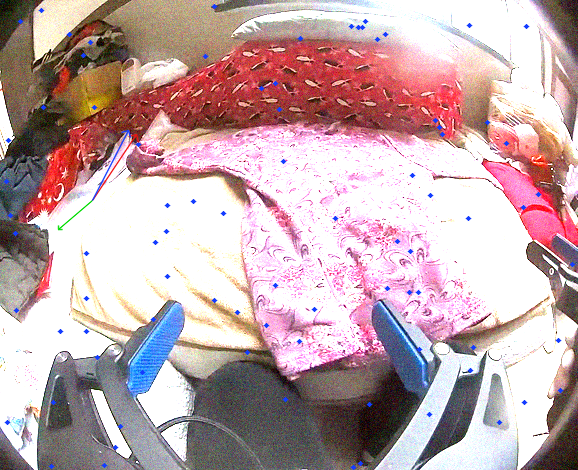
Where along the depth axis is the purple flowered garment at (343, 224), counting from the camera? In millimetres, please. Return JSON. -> {"value_mm": 242}
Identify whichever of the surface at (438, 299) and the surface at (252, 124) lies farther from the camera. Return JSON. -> {"value": "surface at (252, 124)"}
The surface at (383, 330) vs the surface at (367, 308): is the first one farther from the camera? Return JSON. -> {"value": false}
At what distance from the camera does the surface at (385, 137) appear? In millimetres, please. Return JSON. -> {"value_mm": 412}
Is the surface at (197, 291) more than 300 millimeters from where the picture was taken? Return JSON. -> {"value": false}
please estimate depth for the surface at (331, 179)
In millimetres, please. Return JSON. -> {"value_mm": 277}
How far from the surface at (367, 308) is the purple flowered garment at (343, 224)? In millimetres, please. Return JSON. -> {"value_mm": 97}
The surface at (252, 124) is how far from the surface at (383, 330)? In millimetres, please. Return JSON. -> {"value_mm": 589}
